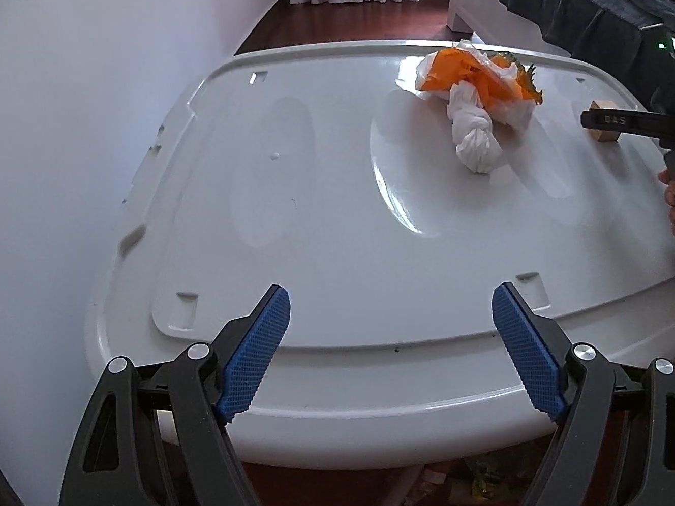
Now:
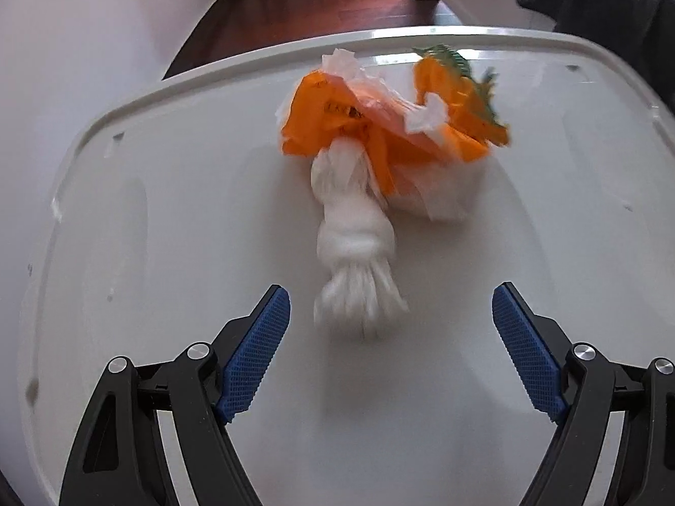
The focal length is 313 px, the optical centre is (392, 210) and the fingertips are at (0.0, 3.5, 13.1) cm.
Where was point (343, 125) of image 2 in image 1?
[466, 74]
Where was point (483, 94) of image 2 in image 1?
[529, 75]
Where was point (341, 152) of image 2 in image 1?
[465, 86]
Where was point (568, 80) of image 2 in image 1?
[576, 86]
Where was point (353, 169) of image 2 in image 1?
[472, 95]
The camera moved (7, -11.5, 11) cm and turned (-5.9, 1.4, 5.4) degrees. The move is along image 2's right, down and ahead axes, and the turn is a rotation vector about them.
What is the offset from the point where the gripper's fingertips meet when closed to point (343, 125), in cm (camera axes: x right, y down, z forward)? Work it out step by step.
Match in image 1: (466, 74)
Lens distortion: too large to triangulate
Depth by eye ≈ 13.8 cm
Right of the camera ≈ -2.2 cm
Down from the camera ≈ -3.9 cm
Offset = (right, down, depth) − fingertips = (-2.2, -3.9, 13.8) − (0.0, 3.5, 13.1) = (-2.2, -7.4, 0.7) cm
Would closing now pinch that exact spot? no
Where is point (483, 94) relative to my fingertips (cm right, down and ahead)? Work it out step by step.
Match in image 1: (529, 75)
Lens distortion: too large to triangulate
Depth by eye ≈ 16.1 cm
Right of the camera ≈ 5.1 cm
Down from the camera ≈ -6.4 cm
Offset = (right, down, depth) − fingertips = (5.1, -6.4, 16.1) − (0.0, 3.5, 13.1) = (5.1, -9.9, 3.0) cm
Would closing now pinch that exact spot? no
